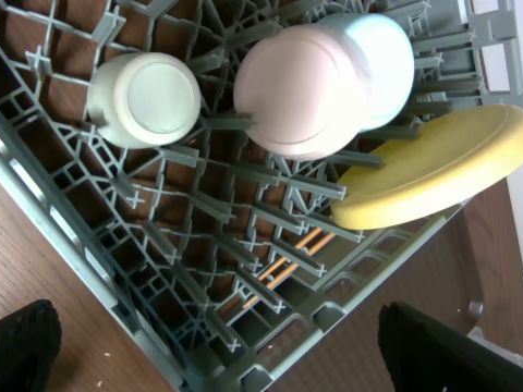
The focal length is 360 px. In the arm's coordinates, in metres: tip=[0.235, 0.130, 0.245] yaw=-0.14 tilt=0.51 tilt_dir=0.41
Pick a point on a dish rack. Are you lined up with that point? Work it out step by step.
Dish rack: pixel (178, 222)
Where the gripper would land: (95, 185)
Error right in the image ≈ 0.080 m
Error up in the image ≈ -0.045 m
Image right, in the arm's axes = (cos(yaw), sin(yaw)) = (cos(-0.14), sin(-0.14)) = (0.990, -0.140)
Image up, in the arm's axes = (-sin(yaw), cos(yaw)) = (0.140, 0.990)
Move = error right * image right + error up * image up = 0.080 * (0.990, -0.140) + (-0.045) * (0.140, 0.990) = (0.073, -0.056) m
New position = tip + move = (0.235, 0.130) + (0.073, -0.056) = (0.308, 0.074) m
Length of the move = sqrt(0.073^2 + (-0.056)^2) = 0.092 m
Lined up (within 0.02 m)? 0.092 >= 0.02, so no
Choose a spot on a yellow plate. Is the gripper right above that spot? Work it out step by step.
Yellow plate: pixel (478, 142)
Where the gripper would land: (95, 185)
Error right in the image ≈ 0.265 m
Error up in the image ≈ 0.042 m
Image right, in the arm's axes = (cos(yaw), sin(yaw)) = (cos(-0.14), sin(-0.14)) = (0.990, -0.140)
Image up, in the arm's axes = (-sin(yaw), cos(yaw)) = (0.140, 0.990)
Move = error right * image right + error up * image up = 0.265 * (0.990, -0.140) + 0.042 * (0.140, 0.990) = (0.268, 0.004) m
New position = tip + move = (0.235, 0.130) + (0.268, 0.004) = (0.503, 0.134) m
Length of the move = sqrt(0.268^2 + 0.004^2) = 0.268 m
Lined up (within 0.02 m)? 0.268 >= 0.02, so no
